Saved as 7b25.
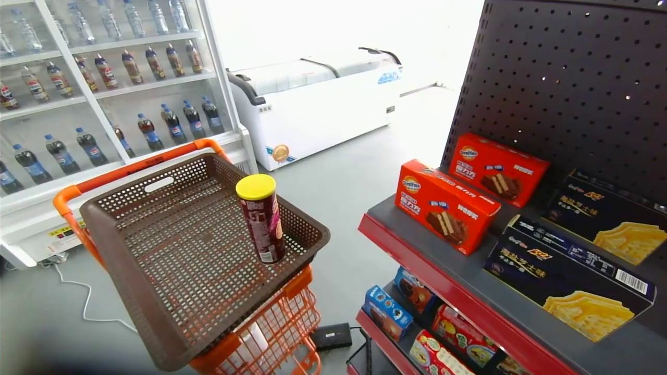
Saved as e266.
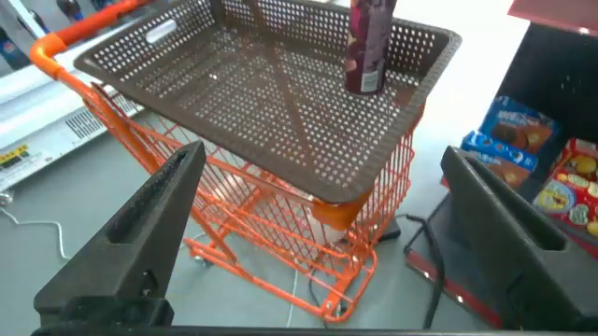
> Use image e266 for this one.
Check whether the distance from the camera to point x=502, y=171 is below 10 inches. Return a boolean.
false
